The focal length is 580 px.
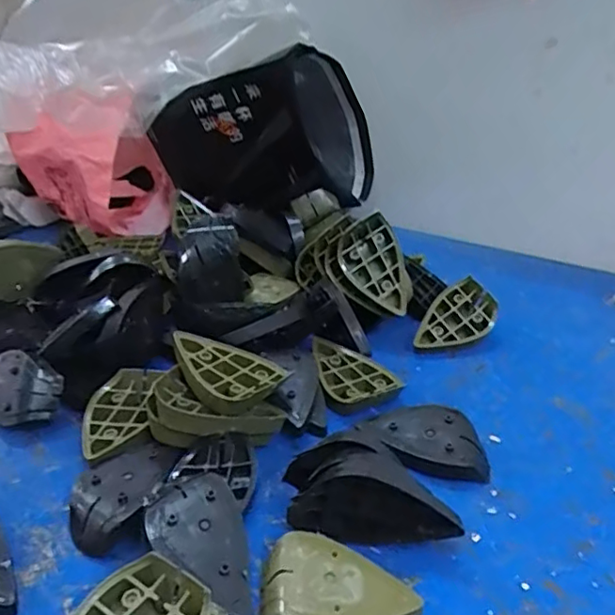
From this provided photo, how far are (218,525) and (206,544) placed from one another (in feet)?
0.057

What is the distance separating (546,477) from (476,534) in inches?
4.21

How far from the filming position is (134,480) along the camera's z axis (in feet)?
1.683

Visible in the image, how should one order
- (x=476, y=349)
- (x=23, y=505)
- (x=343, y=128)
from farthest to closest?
1. (x=343, y=128)
2. (x=476, y=349)
3. (x=23, y=505)

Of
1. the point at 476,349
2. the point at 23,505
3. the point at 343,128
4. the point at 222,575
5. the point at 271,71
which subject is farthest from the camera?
the point at 343,128

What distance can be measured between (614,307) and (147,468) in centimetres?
66.9

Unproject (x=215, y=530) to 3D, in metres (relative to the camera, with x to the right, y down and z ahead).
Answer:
(-0.073, 0.177, 0.460)

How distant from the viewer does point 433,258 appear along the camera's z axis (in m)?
0.926

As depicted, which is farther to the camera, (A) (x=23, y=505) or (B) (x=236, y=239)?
(B) (x=236, y=239)

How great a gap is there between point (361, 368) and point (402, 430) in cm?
11.0

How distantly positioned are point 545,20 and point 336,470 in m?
0.727

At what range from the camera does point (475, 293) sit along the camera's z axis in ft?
2.498

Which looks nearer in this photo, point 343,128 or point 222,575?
point 222,575

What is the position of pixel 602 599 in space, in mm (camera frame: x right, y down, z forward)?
(232, 230, 457)

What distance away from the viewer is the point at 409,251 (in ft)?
3.002

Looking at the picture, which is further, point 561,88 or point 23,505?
point 561,88

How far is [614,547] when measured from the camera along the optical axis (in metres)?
0.496

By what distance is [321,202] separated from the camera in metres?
0.928

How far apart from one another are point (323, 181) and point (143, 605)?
2.256 feet

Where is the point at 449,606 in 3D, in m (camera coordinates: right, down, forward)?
(0.110, 0.232, 0.451)

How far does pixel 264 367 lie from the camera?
23.63 inches

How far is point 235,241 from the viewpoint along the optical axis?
78.0 centimetres

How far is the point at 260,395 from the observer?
56.4 cm
